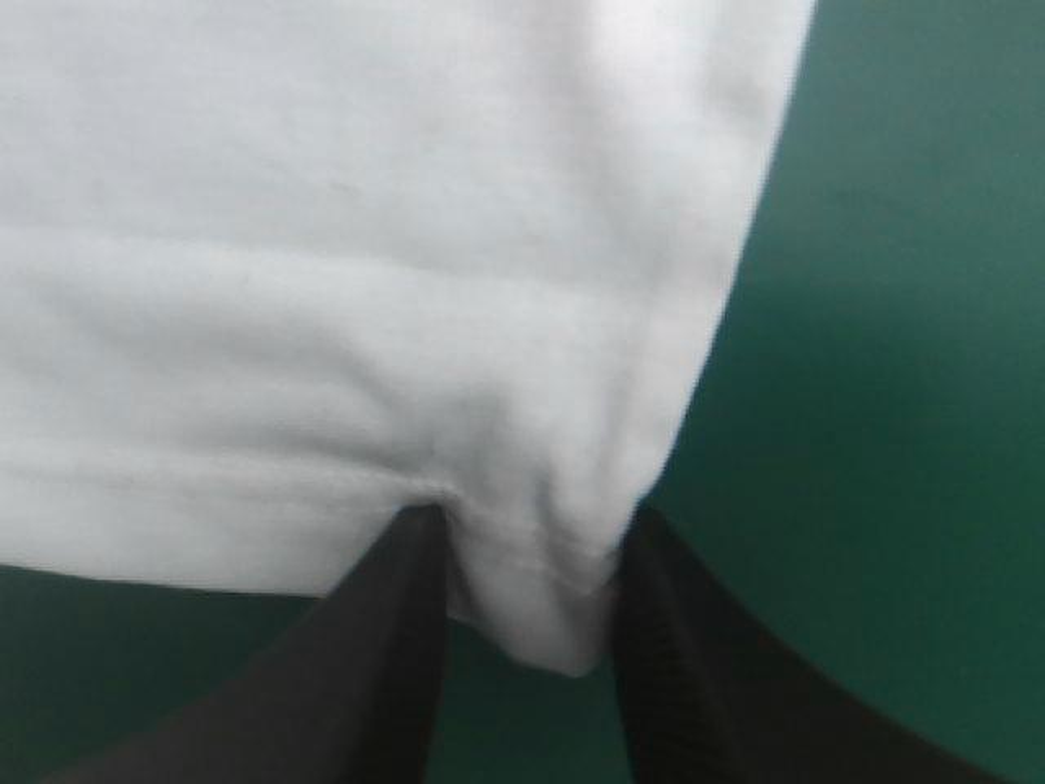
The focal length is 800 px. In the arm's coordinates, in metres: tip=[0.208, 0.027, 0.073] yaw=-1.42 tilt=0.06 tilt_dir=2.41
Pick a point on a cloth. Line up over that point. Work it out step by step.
Cloth: at (346, 262)
Where the gripper would land: (529, 566)
Gap right in the image ≈ -0.025 m
Gap up in the image ≈ 0.045 m
Image right, in the arm's axes = (cos(yaw), sin(yaw)) = (cos(-1.42), sin(-1.42)) = (0.150, -0.989)
Image up, in the arm's axes = (-sin(yaw), cos(yaw)) = (0.989, 0.150)
Move = gap right * image right + gap up * image up = -0.025 * (0.150, -0.989) + 0.045 * (0.989, 0.150) = (0.041, 0.031) m
Goal = tip + move = (0.208, 0.027) + (0.041, 0.031) = (0.249, 0.058) m
Distance to move = sqrt(0.041^2 + 0.031^2) = 0.051 m
Lined up to begin with (within 0.02 m)? 0.051 >= 0.02, so no
